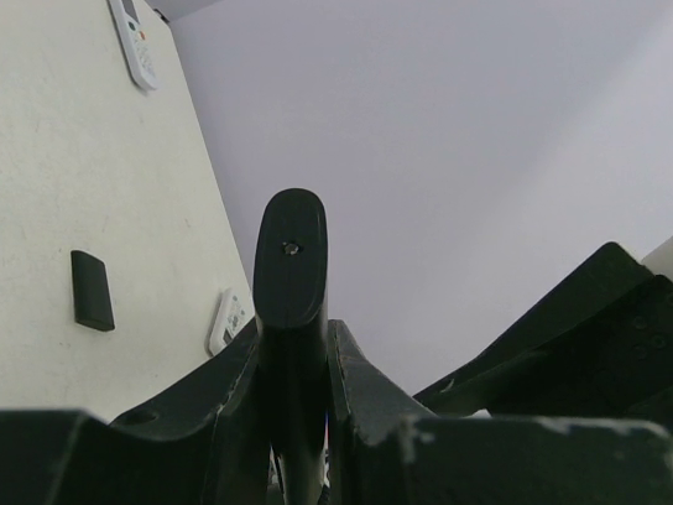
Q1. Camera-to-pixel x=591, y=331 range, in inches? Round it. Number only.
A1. 8

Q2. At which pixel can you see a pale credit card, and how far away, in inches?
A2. No pale credit card in this image

